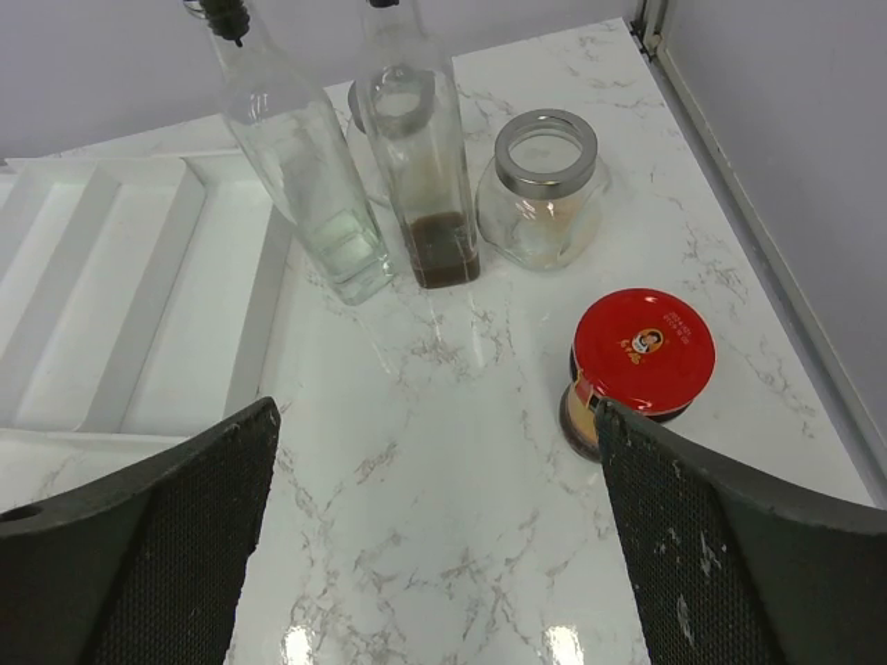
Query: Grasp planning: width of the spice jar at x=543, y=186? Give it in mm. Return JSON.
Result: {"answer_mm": 88}
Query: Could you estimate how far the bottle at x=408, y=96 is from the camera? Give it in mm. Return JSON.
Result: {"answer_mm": 286}
